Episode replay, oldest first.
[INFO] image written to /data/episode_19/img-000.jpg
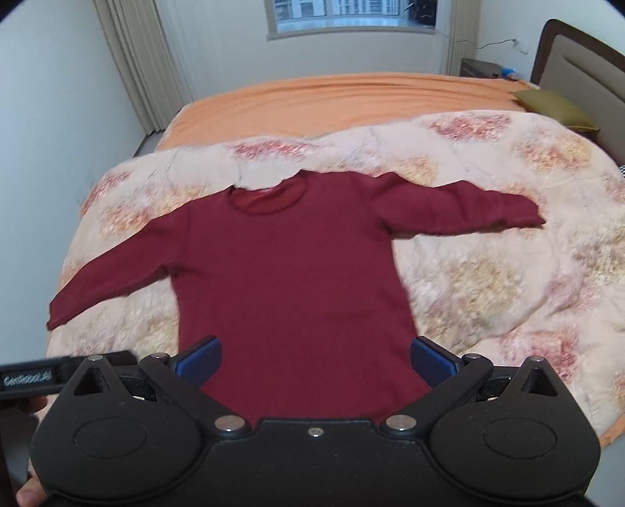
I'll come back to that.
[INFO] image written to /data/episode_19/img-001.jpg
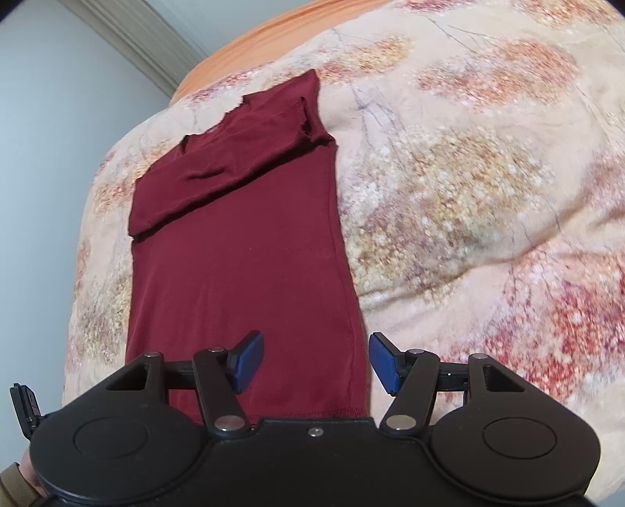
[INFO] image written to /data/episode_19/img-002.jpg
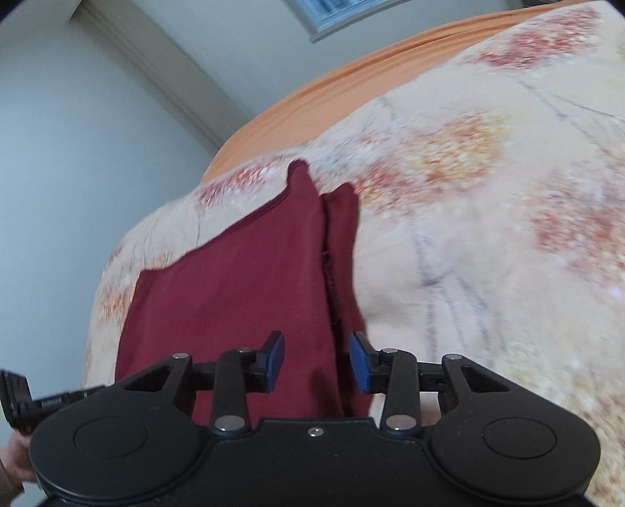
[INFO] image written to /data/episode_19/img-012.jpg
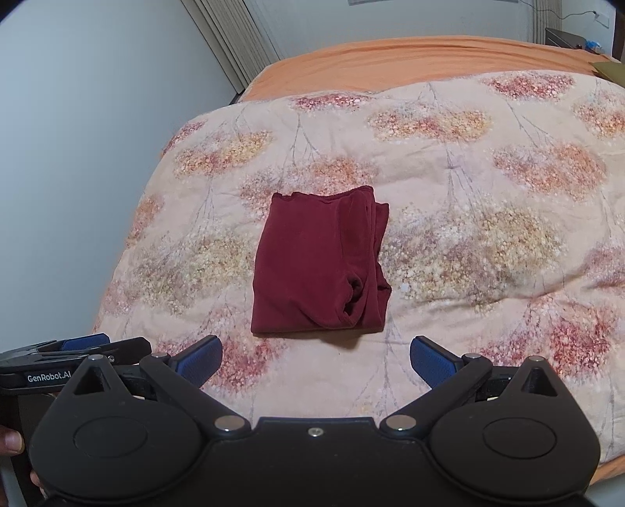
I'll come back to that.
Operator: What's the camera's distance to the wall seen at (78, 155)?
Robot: 103.5 cm
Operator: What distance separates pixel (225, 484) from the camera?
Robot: 3.9 cm
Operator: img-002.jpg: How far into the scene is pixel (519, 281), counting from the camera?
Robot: 16.4 cm
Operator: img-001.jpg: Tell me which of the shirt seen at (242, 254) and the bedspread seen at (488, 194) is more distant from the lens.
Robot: the shirt
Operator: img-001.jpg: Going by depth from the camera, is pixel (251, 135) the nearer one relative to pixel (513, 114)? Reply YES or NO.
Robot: NO
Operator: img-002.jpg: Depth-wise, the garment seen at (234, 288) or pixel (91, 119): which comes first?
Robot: the garment seen at (234, 288)
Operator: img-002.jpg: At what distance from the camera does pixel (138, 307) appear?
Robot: 42.8 cm
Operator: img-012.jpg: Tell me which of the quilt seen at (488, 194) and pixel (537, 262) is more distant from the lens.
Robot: the quilt seen at (488, 194)
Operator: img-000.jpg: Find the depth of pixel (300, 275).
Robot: 49.5 cm
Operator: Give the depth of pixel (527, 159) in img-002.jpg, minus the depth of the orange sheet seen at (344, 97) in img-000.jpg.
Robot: -88.2 cm
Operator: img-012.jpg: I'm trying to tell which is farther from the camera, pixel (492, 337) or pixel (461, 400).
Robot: pixel (492, 337)
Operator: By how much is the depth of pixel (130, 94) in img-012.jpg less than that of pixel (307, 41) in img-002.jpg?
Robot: 41.2 cm
